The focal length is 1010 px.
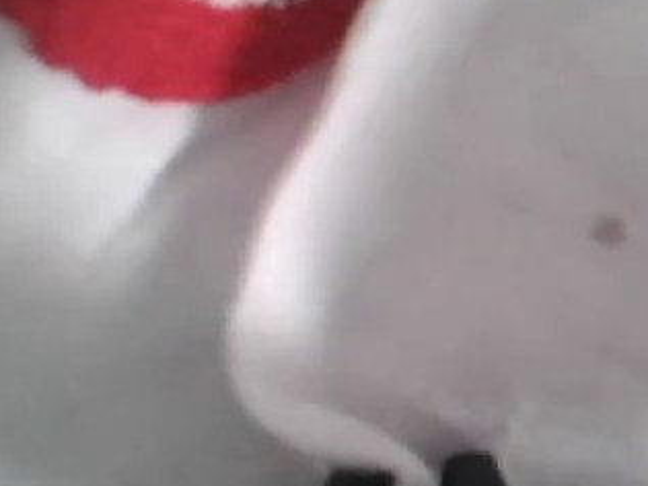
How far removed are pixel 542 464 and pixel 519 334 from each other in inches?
0.67

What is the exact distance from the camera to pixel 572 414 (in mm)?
119

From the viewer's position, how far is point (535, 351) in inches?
4.57

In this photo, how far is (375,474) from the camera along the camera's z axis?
10.9 centimetres

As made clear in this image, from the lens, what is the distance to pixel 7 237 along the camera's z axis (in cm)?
10.1

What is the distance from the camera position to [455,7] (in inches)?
4.02

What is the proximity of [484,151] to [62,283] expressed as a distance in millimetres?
45

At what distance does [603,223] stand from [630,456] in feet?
0.099

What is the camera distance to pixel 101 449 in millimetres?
111

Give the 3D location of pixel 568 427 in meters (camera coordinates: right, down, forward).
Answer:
(0.029, 0.022, 0.119)

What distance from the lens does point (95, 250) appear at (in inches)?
4.09

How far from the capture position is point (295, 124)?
0.104 meters

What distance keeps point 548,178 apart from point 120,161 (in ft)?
0.148

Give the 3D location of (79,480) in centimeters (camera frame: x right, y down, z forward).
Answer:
(-2.6, 2.5, 11.2)

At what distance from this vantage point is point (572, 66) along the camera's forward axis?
10.7cm

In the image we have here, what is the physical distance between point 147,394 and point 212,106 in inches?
1.24

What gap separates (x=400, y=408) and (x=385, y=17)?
4.3 centimetres

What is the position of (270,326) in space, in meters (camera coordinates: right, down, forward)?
(-0.006, 0.009, 0.109)
